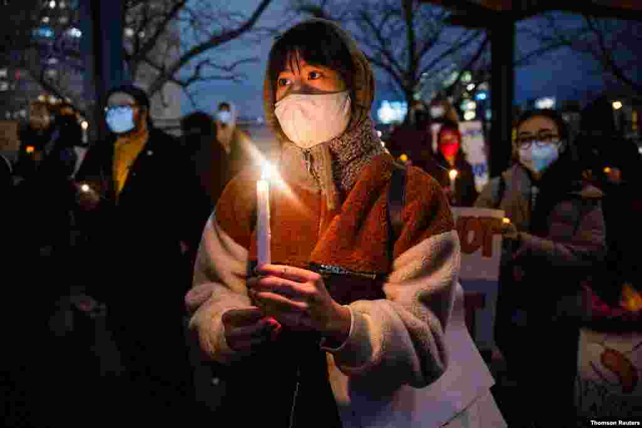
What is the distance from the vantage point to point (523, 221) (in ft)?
12.8

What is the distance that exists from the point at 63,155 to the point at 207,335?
354cm

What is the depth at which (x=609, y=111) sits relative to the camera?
196 inches

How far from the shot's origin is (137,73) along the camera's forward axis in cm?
1645

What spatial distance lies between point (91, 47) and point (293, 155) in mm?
4052

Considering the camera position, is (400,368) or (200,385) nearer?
(400,368)

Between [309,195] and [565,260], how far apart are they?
2.22 metres

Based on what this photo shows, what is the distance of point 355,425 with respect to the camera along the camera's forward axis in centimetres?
158

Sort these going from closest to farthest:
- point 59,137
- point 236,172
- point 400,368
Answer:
point 400,368 < point 59,137 < point 236,172

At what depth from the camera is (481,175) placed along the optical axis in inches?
395

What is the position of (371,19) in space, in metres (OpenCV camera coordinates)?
(1.73, -6.67, 18.58)

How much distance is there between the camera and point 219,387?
194 inches

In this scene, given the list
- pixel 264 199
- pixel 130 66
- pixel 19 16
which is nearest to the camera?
pixel 264 199

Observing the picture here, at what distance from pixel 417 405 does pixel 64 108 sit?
6.81m

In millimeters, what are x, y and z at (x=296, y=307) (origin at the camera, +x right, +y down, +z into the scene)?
(-61, 230, 1330)

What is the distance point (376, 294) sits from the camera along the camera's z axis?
1.68m

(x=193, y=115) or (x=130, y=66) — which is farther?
(x=130, y=66)

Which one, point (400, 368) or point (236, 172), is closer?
point (400, 368)

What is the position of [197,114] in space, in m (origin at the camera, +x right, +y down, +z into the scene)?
(-1.65, -1.33, 7.28)

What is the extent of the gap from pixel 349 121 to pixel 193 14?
1047cm

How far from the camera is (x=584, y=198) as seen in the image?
3.45 meters

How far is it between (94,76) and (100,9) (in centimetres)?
63

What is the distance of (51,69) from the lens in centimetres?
1560
